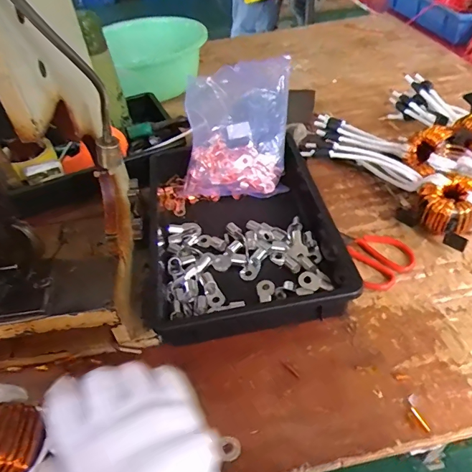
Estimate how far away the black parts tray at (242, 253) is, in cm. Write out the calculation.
Opposite edges: (145, 286), (363, 286)
True size: about 31.6 cm
Size in the image = 363 - 145 = 218 px
Focal length: about 420 px
Distance from the camera = focal length * true size / size in the image = 420 * 31.6 / 218 = 60.9 cm
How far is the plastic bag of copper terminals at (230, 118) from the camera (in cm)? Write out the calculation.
Opposite edges: (239, 62), (238, 198)
True size: about 22.7 cm
Size in the image = sqrt((239 - 238)^2 + (198 - 62)^2) = 136 px
Distance from the camera = focal length * true size / size in the image = 420 * 22.7 / 136 = 70.1 cm
